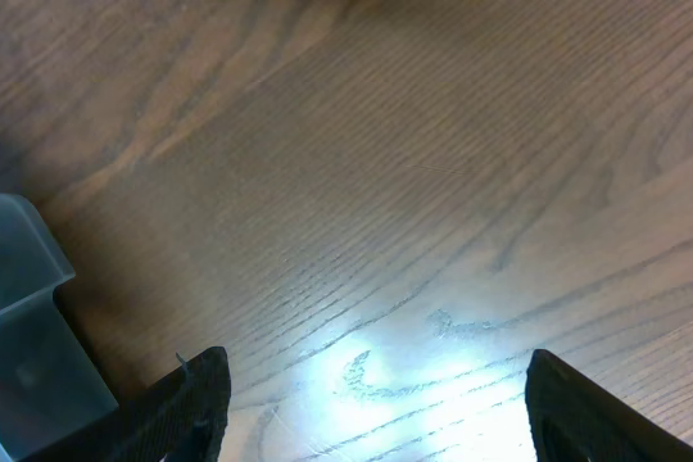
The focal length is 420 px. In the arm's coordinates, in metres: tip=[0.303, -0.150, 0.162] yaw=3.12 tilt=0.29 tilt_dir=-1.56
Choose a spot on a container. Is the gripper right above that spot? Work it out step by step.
Container: pixel (40, 393)
Where the gripper would land: (381, 246)
Offset right in the picture ≈ -0.199 m
Offset up in the picture ≈ -0.081 m
Picture right, in the arm's axes = (cos(yaw), sin(yaw)) = (cos(3.12), sin(3.12)) = (-1.000, 0.022)
Picture up, in the arm's axes = (-sin(yaw), cos(yaw)) = (-0.022, -1.000)
Move = offset right × picture right + offset up × picture up = -0.199 × (-1.000, 0.022) + (-0.081) × (-0.022, -1.000) = (0.201, 0.077) m
Target = tip + move = (0.303, -0.150) + (0.201, 0.077) = (0.504, -0.073) m
Distance to move = √(0.201² + 0.077²) = 0.215 m
Lined up (within 0.02 m)? 0.215 ≥ 0.02, so no
